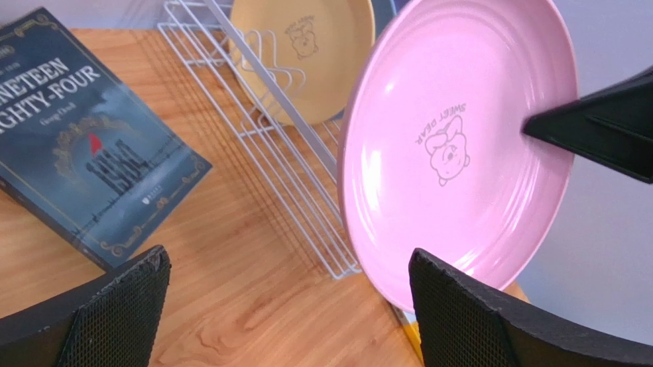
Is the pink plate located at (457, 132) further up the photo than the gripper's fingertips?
Yes
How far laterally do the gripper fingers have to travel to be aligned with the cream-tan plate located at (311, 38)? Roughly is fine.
2 cm to the right
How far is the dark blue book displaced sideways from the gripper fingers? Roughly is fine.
19 cm to the left
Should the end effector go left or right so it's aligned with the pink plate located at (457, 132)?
Right
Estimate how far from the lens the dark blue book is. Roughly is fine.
34 cm
